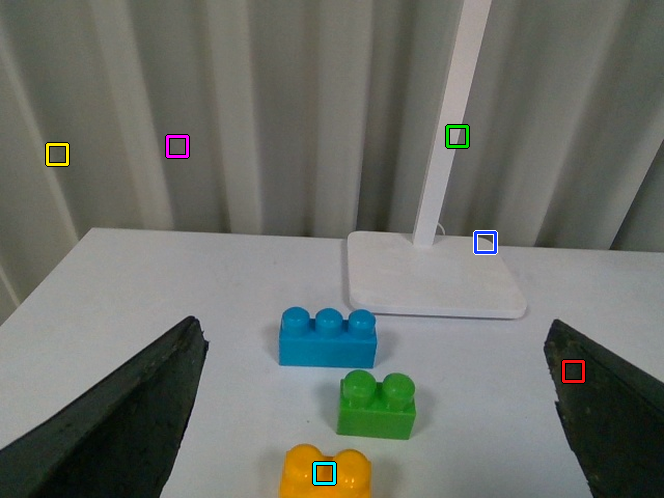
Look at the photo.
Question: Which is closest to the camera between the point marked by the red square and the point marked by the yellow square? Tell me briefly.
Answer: the point marked by the red square

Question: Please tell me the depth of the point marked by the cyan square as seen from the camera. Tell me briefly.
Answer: Somewhere near 11.2 in.

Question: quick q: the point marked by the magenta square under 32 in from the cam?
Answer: yes

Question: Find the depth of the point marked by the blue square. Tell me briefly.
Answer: Looks like 24.9 in.

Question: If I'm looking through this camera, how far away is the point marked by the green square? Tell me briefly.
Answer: 19.7 in, roughly.

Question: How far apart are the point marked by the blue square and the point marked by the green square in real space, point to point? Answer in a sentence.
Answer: I'd say 7.8 in.

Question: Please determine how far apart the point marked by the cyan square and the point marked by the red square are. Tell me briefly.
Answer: About 9.5 in, straight-line.

